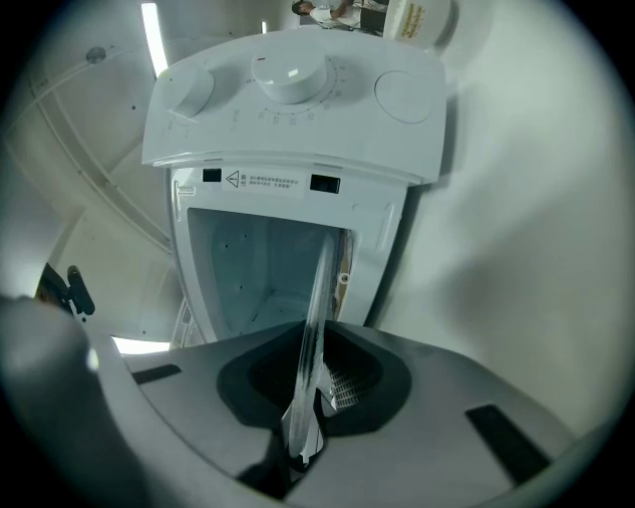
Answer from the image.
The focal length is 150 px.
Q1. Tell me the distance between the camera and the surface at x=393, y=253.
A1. around 15.6 centimeters

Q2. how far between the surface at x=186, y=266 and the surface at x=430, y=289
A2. around 25.0 centimeters

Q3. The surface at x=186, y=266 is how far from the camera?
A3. around 15.1 centimeters

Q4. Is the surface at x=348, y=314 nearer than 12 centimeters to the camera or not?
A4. no

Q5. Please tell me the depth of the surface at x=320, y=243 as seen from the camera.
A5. around 39.3 centimeters

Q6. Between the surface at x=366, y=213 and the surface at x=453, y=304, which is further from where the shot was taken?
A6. the surface at x=366, y=213

